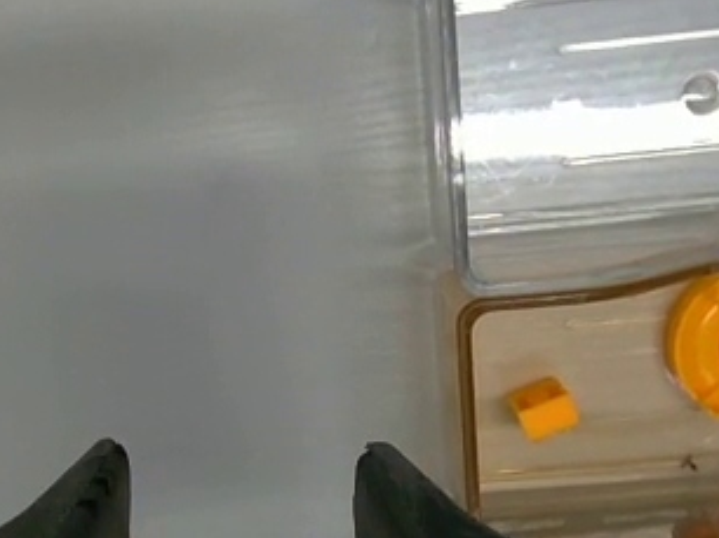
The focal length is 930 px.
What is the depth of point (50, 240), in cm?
28.1
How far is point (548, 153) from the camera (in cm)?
26.6
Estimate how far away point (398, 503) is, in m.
0.113
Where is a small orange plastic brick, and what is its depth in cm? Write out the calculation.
Location: (548, 409)
Endpoints: (517, 419), (572, 397)
Size in pixels = sqrt((572 - 517)^2 + (419 - 397)^2) = 59 px
Actual size: about 1.7 cm
Depth = focal length * actual size / size in pixels = 930 * 1.7 / 59 = 26.8 cm
